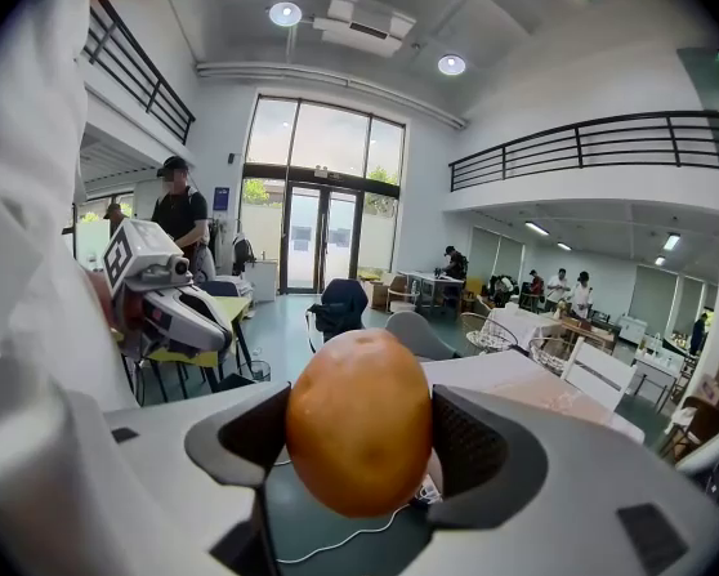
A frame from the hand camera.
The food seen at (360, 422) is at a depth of 80 millimeters.
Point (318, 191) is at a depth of 3950 millimeters.
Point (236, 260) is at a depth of 3206 millimeters.
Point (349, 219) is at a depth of 4281 millimeters.
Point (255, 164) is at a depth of 3392 millimeters.
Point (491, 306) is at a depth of 4610 millimeters.
